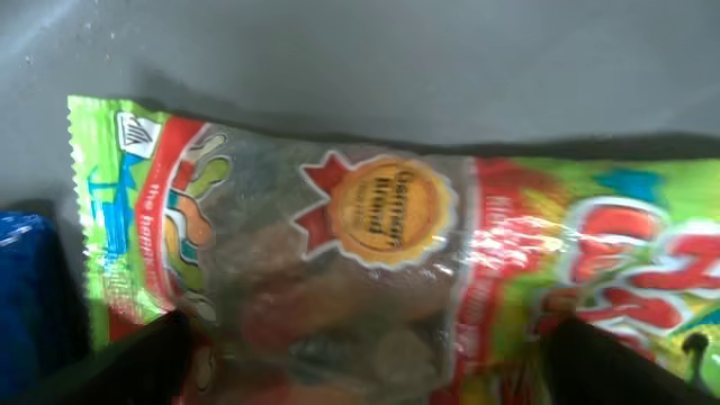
Q1. which direction should the robot hand go, and how much, to face the green-and-red candy bag at (371,226) straight on
Round it.
A1. 0 cm right, then 3 cm up

Q2. How far apart are the fingertips and the blue packet at (23,282)? Round it.
A2. 9 cm

